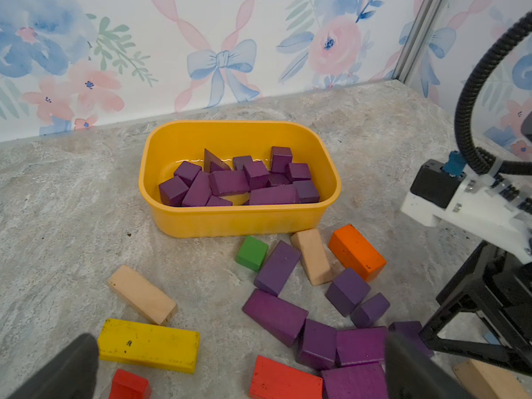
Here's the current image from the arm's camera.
1. After going 10cm forward, am I still short of the storage bin at (237, 220)?
Yep
2. For the storage bin at (237, 220), what's the left/right correction for the gripper? (in centimeters)
Left 0.5cm
